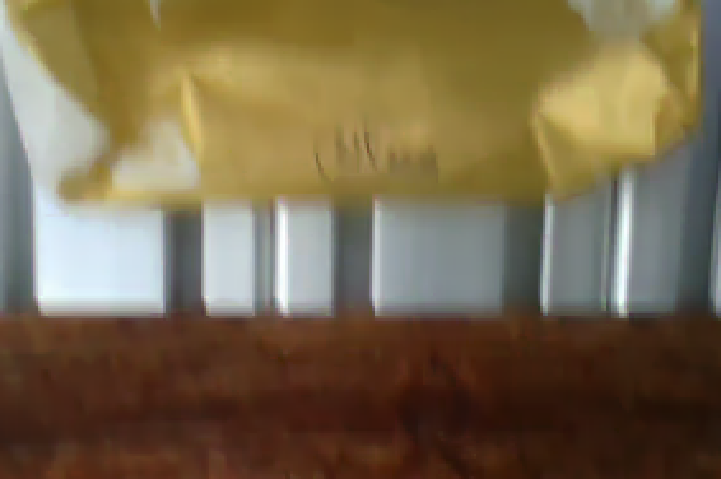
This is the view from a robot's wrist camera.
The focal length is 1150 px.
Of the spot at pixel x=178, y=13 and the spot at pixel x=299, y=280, the spot at pixel x=299, y=280 is lower.
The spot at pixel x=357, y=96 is 3.2 centimetres above the table.
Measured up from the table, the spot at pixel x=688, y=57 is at 5.1 centimetres.
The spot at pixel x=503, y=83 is 3.8 centimetres above the table.
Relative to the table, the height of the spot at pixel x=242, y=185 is 2.7 centimetres.
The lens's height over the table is 26.8 centimetres.
